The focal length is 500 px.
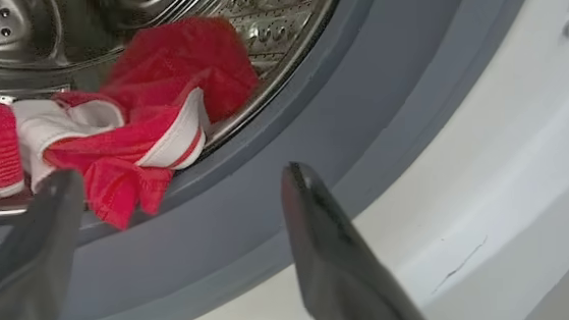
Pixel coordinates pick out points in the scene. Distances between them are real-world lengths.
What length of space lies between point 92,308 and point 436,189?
152mm

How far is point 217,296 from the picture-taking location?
0.21m

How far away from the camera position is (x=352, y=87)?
19.6 cm

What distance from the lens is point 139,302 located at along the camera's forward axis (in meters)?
0.20

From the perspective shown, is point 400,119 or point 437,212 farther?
point 437,212

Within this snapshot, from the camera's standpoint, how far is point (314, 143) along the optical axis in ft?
0.69

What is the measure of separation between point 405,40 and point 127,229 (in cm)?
14.5

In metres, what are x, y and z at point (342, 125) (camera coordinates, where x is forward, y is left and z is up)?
(0.201, -0.022, 0.013)

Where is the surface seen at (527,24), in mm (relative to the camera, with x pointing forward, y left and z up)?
(172, -79, 44)

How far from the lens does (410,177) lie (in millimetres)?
214

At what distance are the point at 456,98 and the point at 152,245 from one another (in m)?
0.14

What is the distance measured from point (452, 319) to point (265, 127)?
0.16 meters

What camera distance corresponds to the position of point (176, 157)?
22.9cm

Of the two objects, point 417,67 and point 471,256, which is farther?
point 471,256

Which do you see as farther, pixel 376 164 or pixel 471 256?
pixel 471 256

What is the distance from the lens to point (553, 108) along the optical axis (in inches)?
8.39

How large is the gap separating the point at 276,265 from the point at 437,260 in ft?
0.29

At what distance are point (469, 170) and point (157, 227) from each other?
13.6 cm

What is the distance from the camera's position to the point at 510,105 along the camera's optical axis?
20.3 centimetres

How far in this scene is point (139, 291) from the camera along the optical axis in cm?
20.3

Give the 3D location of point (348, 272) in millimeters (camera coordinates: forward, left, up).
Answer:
(77, -9, -16)
